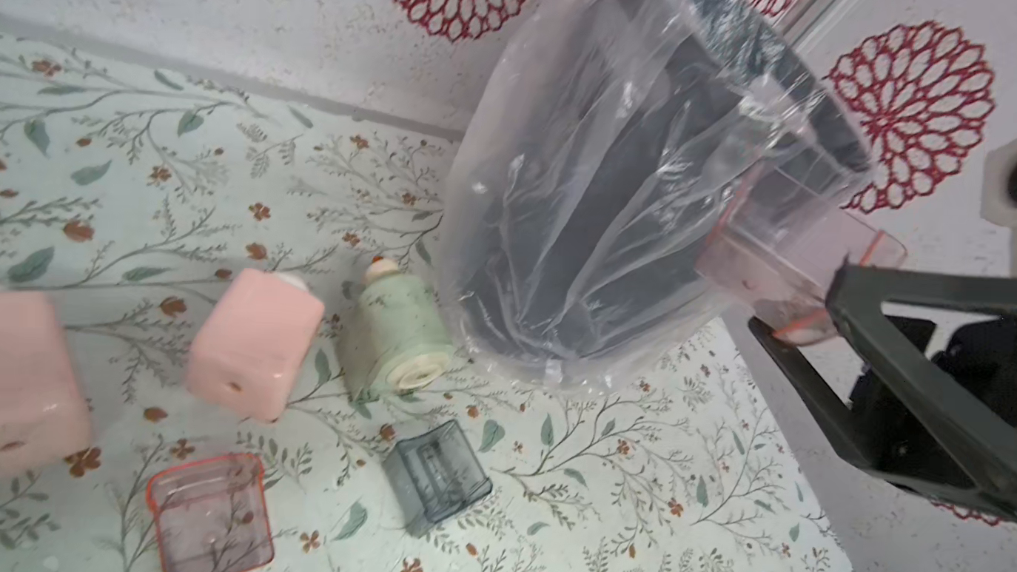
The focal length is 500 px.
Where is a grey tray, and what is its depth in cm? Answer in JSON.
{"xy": [439, 472], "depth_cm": 37.2}
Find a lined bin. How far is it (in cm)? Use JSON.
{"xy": [624, 210], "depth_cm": 30.4}
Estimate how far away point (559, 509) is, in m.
0.417
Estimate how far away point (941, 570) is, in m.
0.584
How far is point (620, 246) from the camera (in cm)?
31.7
